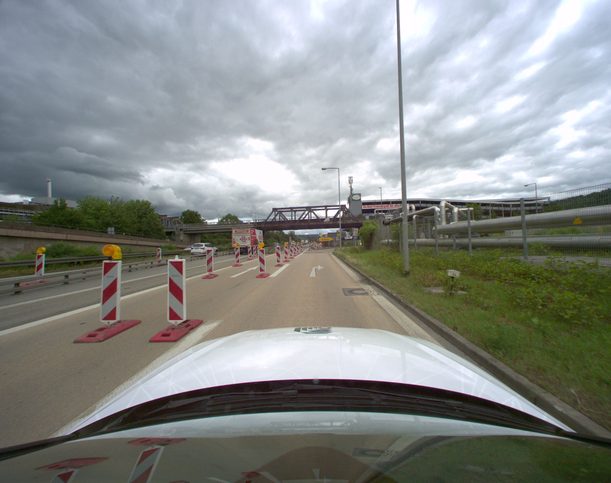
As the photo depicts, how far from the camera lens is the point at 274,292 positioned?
23.1 feet

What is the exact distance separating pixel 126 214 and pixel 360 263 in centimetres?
6374

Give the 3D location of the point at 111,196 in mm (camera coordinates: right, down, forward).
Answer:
(-44036, -9547, 50817)

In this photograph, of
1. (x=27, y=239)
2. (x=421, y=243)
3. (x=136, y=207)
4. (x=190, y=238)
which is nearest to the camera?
(x=421, y=243)

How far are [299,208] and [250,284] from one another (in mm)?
59160

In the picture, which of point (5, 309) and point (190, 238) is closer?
point (5, 309)

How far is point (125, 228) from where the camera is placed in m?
46.5

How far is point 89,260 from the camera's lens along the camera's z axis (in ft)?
54.3

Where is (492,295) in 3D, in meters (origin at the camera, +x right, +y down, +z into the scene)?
(4.30, 1.28, 5.39)

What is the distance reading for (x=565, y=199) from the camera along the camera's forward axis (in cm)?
722

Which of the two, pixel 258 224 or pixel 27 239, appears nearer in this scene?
pixel 27 239

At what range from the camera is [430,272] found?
8.44 metres

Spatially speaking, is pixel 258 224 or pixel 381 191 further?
pixel 258 224

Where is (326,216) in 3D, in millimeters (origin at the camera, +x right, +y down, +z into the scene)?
(4550, -6390, 63170)

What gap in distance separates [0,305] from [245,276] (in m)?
6.93

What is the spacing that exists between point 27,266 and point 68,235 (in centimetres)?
1700

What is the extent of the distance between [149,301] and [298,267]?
8614 millimetres

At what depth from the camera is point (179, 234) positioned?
67728 millimetres

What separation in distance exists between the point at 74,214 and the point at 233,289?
46307 mm

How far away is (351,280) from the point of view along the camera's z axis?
8886mm

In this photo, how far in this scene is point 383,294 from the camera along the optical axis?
644 cm

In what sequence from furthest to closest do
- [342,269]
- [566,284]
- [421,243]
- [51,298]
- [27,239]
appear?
[27,239] → [421,243] → [342,269] → [51,298] → [566,284]

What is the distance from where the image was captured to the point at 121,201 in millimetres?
52196
